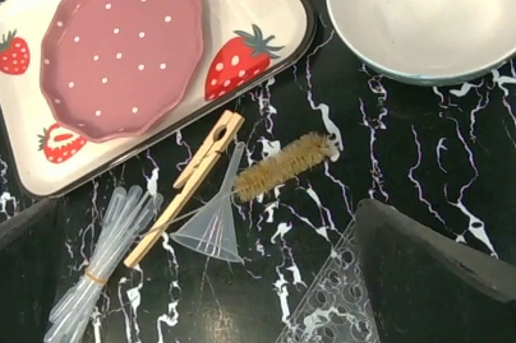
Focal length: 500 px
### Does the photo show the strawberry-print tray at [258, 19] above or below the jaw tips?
above

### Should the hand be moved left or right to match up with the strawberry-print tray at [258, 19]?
right

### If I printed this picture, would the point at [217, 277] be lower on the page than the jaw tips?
yes

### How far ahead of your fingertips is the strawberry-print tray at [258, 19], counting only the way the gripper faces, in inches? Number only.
12.4

